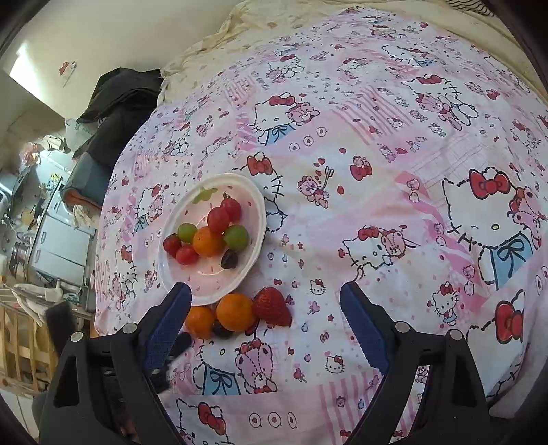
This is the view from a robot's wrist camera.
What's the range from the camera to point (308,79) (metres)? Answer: 0.328
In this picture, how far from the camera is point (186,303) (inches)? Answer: 4.1
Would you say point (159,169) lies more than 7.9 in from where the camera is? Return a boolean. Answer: true
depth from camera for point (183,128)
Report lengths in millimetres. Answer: 500
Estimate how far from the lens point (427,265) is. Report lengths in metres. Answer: 0.140
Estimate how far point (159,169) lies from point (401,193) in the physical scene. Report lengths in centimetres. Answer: 49.3
